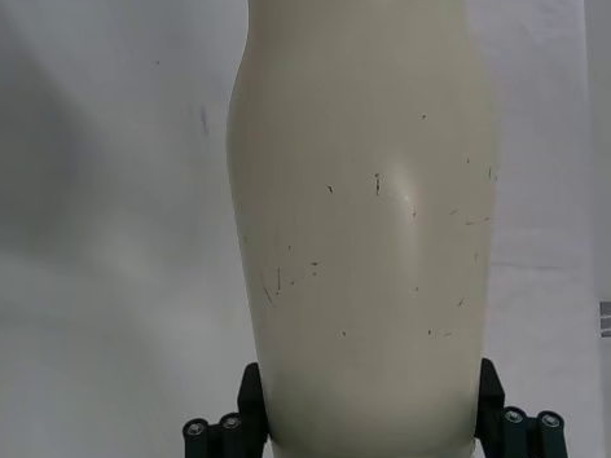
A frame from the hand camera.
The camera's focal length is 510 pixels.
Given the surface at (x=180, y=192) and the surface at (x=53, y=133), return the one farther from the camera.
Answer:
The surface at (x=180, y=192) is deeper.
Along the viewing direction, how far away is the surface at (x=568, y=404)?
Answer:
Looks like 0.506 m.
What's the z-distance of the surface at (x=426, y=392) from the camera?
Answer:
Depth: 0.131 m.
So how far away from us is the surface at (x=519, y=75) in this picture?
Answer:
It's about 0.493 m away.
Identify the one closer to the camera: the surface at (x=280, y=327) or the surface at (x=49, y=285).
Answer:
Pretty sure it's the surface at (x=280, y=327).
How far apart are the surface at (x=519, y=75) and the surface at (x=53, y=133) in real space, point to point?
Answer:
~0.442 m
